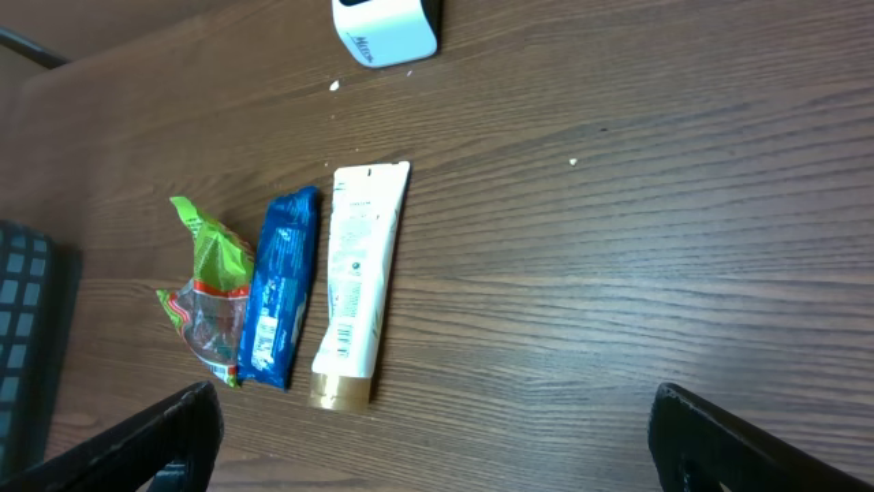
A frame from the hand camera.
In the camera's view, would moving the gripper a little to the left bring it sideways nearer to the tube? yes
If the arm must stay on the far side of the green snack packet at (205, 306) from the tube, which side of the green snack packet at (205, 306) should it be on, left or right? left
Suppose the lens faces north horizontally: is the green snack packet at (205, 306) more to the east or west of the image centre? west
